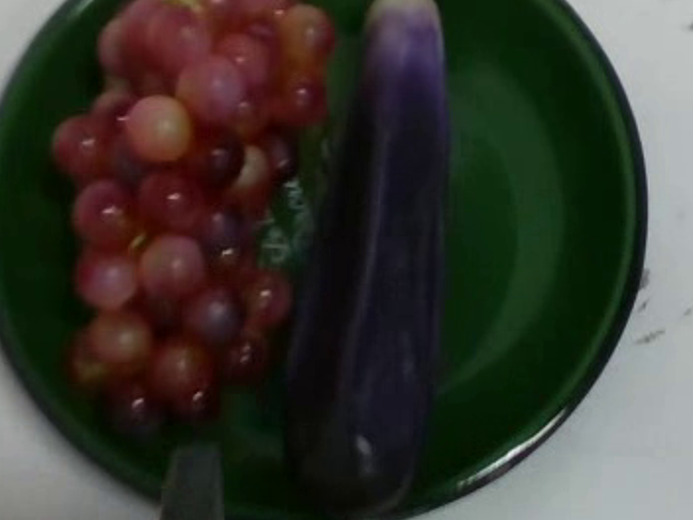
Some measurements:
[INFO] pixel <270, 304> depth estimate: 0.389 meters
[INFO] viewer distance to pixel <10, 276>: 0.389 meters
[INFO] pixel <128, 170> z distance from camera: 0.367 meters
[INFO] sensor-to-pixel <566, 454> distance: 0.400 meters
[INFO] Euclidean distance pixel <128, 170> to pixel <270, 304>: 0.064 meters
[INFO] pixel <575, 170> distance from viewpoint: 0.418 meters
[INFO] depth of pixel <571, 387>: 0.383 meters
